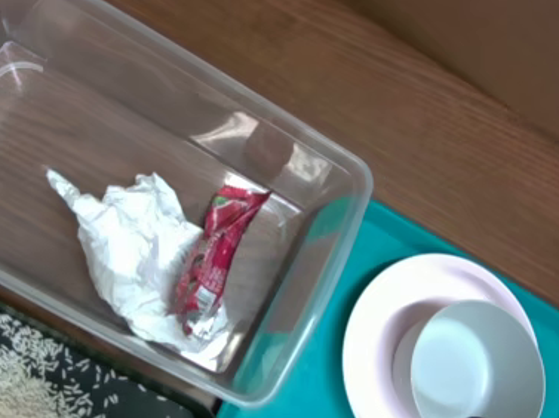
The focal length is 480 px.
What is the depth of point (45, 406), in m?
0.35
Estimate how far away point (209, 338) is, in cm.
37.6
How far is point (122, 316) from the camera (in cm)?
34.7
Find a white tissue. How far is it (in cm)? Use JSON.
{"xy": [138, 236], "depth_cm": 34.6}
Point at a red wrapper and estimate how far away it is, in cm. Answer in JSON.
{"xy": [237, 203], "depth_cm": 39.6}
